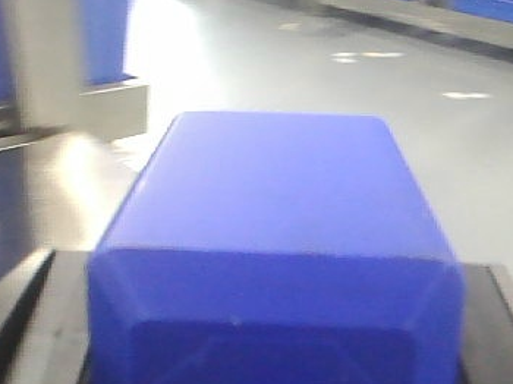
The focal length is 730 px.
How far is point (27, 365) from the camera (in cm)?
8.7
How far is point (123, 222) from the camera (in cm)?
8.8
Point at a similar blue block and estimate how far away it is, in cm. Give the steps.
Position in the image: (274, 280)
Edge pixels: (91, 323), (459, 323)
Size in the image = 459 - 91 = 368 px
Physical size: about 4.1 cm
Distance = focal length * physical size / size in the image = 730 * 4.1 / 368 = 8.1 cm
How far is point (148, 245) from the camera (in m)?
0.08
